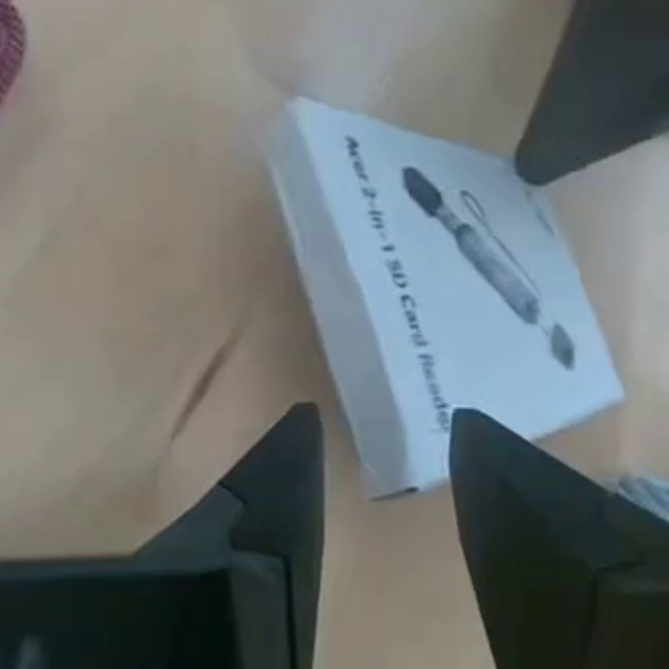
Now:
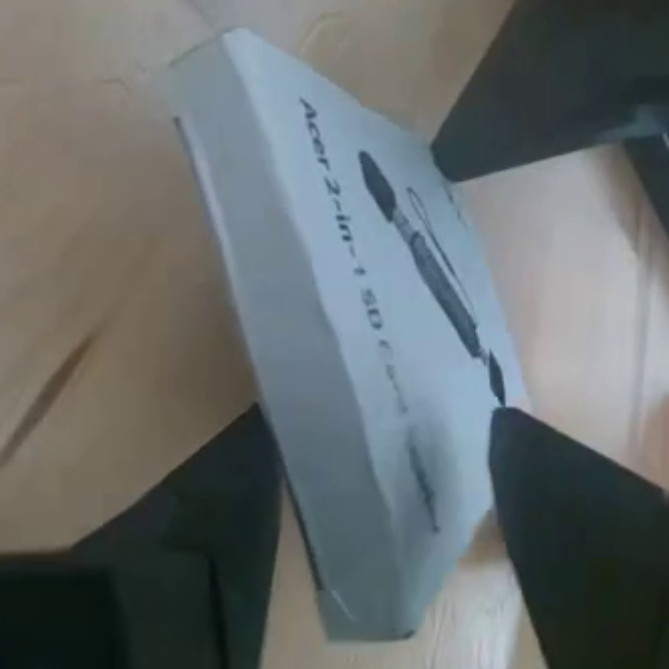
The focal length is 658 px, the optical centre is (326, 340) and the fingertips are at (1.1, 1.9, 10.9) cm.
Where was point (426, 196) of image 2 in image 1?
[489, 198]
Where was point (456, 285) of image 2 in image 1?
[511, 264]
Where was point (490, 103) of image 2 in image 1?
[557, 114]
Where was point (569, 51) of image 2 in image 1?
[619, 54]
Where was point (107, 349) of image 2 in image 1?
[243, 348]
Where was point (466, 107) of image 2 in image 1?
[538, 123]
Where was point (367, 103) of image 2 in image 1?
[431, 135]
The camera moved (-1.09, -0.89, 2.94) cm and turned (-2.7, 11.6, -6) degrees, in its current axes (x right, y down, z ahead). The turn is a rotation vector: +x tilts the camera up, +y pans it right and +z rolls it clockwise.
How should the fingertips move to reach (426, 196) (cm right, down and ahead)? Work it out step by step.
Match in image 1: (489, 198)
Lens distortion: small
Without the rotation = (489, 198) rotated by (2.7, -11.6, 6) degrees = (369, 181)
Disparity in x = 369 − 426 = -57 px
Pixels from centre = 369 − 326 = 43 px
Depth = (focal length × move right − pixels from centre × move ahead) ÷ disparity = (658 × (-1.09) − 43 × 2.94) ÷ (-57) = (-717.22 − 126.42) ÷ (-57) = -843.64 ÷ (-57) = 14.8 cm
Right of the camera = (x − centre x) × depth ÷ focal length = (426 − 326) × 14.8 ÷ 658 = 2.2 cm
Down from the camera = (y − centre y) × depth ÷ focal length = (196 − 340) × 14.8 ÷ 658 = -3.2 cm
From the fingertips = (right, down, depth) − fingertips = (2.2, -3.2, 14.8) − (1.1, 1.9, 10.9) = (1.1, -5.1, 3.9) cm
If I closed now, would that point be between the fingertips? no
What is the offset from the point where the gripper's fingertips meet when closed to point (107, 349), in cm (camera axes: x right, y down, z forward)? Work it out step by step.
Match in image 1: (243, 348)
Lens distortion: small
Without the rotation = (243, 348) rotated by (2.7, -11.6, 6) degrees = (103, 300)
Disparity in y = 300 − 349 = -49 px
Pixels from centre = 300 − 340 = -40 px
Depth = (focal length × move down − pixels from centre × move ahead) ÷ disparity = (658 × (-0.89) − (-40) × 2.94) ÷ (-49) = (-585.62 − (-117.6)) ÷ (-49) = -468.02 ÷ (-49) = 9.6 cm
Right of the camera = (x − centre x) × depth ÷ focal length = (107 − 326) × 9.6 ÷ 658 = -3.2 cm
Down from the camera = (y − centre y) × depth ÷ focal length = (349 − 340) × 9.6 ÷ 658 = 0.1 cm
From the fingertips = (right, down, depth) − fingertips = (-3.2, 0.1, 9.6) − (1.1, 1.9, 10.9) = (-4.3, -1.8, -1.3) cm
If I closed now, would that point be between the fingertips? no
